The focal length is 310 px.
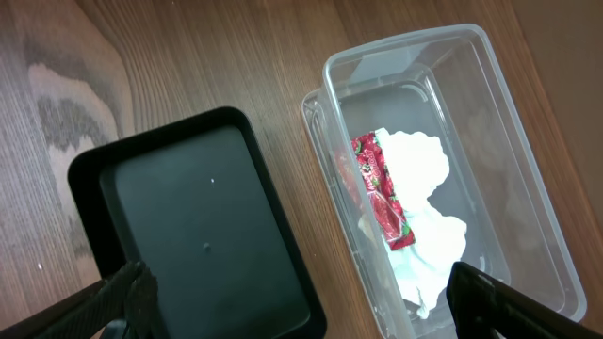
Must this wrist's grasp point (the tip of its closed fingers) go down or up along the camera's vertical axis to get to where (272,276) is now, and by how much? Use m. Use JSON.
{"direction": "down", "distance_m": 0.089}

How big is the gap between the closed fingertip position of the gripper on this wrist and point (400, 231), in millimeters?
271

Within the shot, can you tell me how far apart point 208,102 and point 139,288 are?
31.1 centimetres

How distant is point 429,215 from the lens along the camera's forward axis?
0.366 m

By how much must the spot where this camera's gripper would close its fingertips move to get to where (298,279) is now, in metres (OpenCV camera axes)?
(-0.004, 0.094, 0.262)

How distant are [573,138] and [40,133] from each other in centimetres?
69.8

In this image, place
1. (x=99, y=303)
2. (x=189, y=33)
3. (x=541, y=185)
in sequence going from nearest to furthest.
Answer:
1. (x=99, y=303)
2. (x=541, y=185)
3. (x=189, y=33)

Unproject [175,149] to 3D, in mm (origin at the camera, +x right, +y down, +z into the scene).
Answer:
(-147, -24, 354)

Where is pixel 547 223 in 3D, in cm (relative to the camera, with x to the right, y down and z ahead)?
(25.2, 5.5, 31.1)

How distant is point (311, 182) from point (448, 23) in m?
0.311

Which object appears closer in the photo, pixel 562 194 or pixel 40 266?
pixel 40 266

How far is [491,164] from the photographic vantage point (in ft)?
1.206

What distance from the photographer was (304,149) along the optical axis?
0.380 metres

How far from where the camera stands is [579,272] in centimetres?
42.1

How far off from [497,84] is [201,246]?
0.369 metres

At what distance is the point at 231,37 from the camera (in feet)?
1.259

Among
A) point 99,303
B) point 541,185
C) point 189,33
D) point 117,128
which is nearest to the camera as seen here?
point 99,303

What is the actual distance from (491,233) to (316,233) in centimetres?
23.2

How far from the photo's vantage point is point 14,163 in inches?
12.90

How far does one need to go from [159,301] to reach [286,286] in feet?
0.459

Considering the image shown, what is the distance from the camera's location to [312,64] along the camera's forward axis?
396 mm

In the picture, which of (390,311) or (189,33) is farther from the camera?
(189,33)

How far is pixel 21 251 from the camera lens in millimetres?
319

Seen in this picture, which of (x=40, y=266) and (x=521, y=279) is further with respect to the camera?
(x=521, y=279)

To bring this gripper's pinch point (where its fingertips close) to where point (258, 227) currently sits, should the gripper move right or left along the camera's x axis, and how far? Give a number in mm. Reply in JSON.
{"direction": "left", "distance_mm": 50}

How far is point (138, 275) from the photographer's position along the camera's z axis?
0.284 feet

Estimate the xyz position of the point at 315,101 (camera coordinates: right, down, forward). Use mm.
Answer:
(17, -88, 390)
